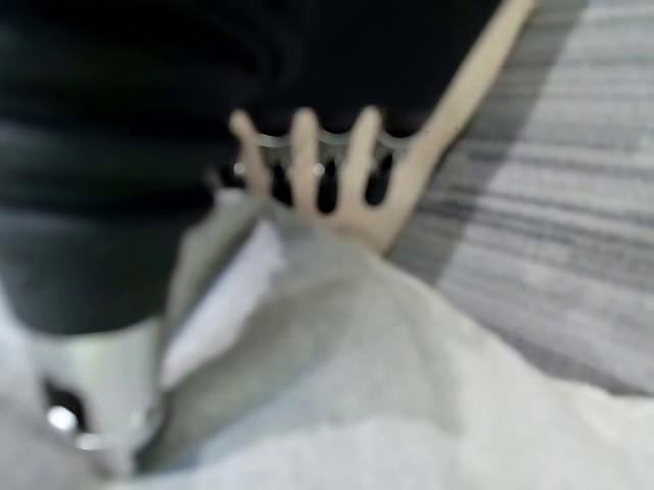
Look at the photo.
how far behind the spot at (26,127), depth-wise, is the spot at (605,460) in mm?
96 millimetres
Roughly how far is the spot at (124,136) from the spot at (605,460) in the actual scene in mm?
267 millimetres
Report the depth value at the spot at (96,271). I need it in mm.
104 millimetres
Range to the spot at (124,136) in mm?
83 millimetres
